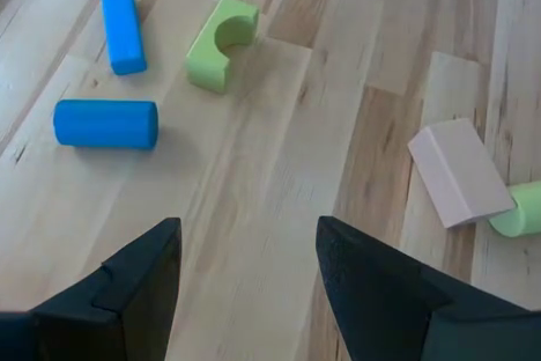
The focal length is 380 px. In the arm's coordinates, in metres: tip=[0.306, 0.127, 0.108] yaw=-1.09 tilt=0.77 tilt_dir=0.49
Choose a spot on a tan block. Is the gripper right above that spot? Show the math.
Tan block: at (460, 174)
Where the gripper would land: (241, 289)
Error right in the picture ≈ 0.131 m
Error up in the picture ≈ 0.060 m
Picture right, in the arm's axes = (cos(yaw), sin(yaw)) = (cos(-1.09), sin(-1.09)) = (0.462, -0.887)
Picture up, in the arm's axes = (-sin(yaw), cos(yaw)) = (0.887, 0.462)
Move = error right * picture right + error up * picture up = 0.131 * (0.462, -0.887) + 0.060 * (0.887, 0.462) = (0.114, -0.088) m
Goal = tip + move = (0.306, 0.127) + (0.114, -0.088) = (0.420, 0.039) m
Length of the move = sqrt(0.114^2 + (-0.088)^2) = 0.144 m
Lined up (within 0.02 m)? 0.144 >= 0.02, so no
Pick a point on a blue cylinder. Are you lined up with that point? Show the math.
Blue cylinder: at (108, 124)
Where the gripper would land: (241, 289)
Error right in the picture ≈ -0.082 m
Error up in the picture ≈ 0.097 m
Picture right, in the arm's axes = (cos(yaw), sin(yaw)) = (cos(-1.09), sin(-1.09)) = (0.462, -0.887)
Picture up, in the arm's axes = (-sin(yaw), cos(yaw)) = (0.887, 0.462)
Move = error right * picture right + error up * picture up = -0.082 * (0.462, -0.887) + 0.097 * (0.887, 0.462) = (0.048, 0.118) m
Goal = tip + move = (0.306, 0.127) + (0.048, 0.118) = (0.354, 0.245) m
Length of the move = sqrt(0.048^2 + 0.118^2) = 0.127 m
Lined up (within 0.02 m)? 0.127 >= 0.02, so no
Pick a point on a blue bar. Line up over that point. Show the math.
Blue bar: at (123, 29)
Where the gripper would land: (241, 289)
Error right in the picture ≈ -0.083 m
Error up in the picture ≈ 0.184 m
Picture right, in the arm's axes = (cos(yaw), sin(yaw)) = (cos(-1.09), sin(-1.09)) = (0.462, -0.887)
Picture up, in the arm's axes = (-sin(yaw), cos(yaw)) = (0.887, 0.462)
Move = error right * picture right + error up * picture up = -0.083 * (0.462, -0.887) + 0.184 * (0.887, 0.462) = (0.125, 0.159) m
Goal = tip + move = (0.306, 0.127) + (0.125, 0.159) = (0.431, 0.286) m
Length of the move = sqrt(0.125^2 + 0.159^2) = 0.202 m
Already lined up (within 0.02 m)? 0.202 >= 0.02, so no
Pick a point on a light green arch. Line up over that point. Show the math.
Light green arch: at (223, 41)
Where the gripper would land: (241, 289)
Error right in the picture ≈ -0.008 m
Error up in the picture ≈ 0.171 m
Picture right, in the arm's axes = (cos(yaw), sin(yaw)) = (cos(-1.09), sin(-1.09)) = (0.462, -0.887)
Picture up, in the arm's axes = (-sin(yaw), cos(yaw)) = (0.887, 0.462)
Move = error right * picture right + error up * picture up = -0.008 * (0.462, -0.887) + 0.171 * (0.887, 0.462) = (0.148, 0.086) m
Goal = tip + move = (0.306, 0.127) + (0.148, 0.086) = (0.454, 0.213) m
Length of the move = sqrt(0.148^2 + 0.086^2) = 0.171 m
Already lined up (within 0.02 m)? 0.171 >= 0.02, so no
